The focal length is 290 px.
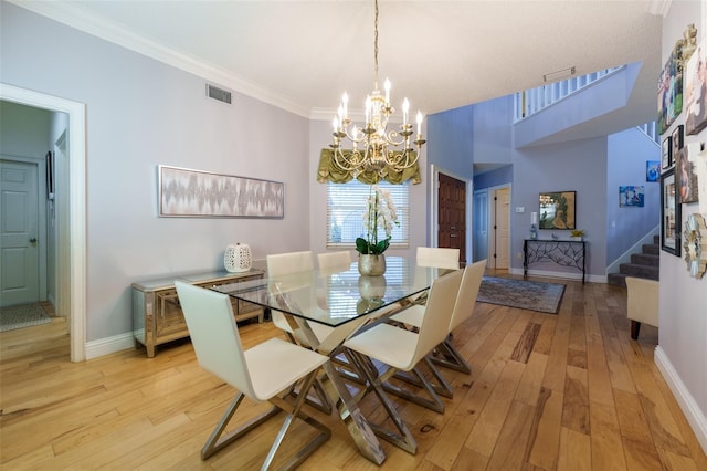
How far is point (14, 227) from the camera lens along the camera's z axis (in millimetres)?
3590

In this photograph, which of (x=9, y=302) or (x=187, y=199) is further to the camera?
(x=9, y=302)

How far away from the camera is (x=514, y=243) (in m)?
6.26

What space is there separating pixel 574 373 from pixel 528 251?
4.50 meters

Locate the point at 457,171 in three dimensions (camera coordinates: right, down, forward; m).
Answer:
(1.95, -1.19, 5.38)

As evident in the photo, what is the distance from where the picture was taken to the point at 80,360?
87.4 inches

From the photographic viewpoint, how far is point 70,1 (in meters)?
2.04

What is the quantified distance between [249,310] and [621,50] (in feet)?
13.9

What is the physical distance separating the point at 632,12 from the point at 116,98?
4038mm

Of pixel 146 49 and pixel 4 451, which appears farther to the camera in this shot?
pixel 146 49

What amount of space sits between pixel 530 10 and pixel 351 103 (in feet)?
7.01

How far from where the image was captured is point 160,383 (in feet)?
6.40

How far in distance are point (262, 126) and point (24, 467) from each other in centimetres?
317

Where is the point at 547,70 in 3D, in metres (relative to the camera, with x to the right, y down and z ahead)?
(1.96, -1.67, 2.91)

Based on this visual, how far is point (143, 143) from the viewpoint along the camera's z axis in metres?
2.50

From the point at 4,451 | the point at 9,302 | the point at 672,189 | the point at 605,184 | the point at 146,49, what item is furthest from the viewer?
the point at 605,184

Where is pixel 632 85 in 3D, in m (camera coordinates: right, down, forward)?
(3.26, -1.75, 3.36)

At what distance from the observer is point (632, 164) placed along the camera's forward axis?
211 inches

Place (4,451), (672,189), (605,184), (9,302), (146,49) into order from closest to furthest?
(4,451)
(672,189)
(146,49)
(9,302)
(605,184)

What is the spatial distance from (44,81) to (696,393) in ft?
14.6

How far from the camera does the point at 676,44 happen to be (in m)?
1.72

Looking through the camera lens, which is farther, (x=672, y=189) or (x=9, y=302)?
(x=9, y=302)

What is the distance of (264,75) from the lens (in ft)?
10.1
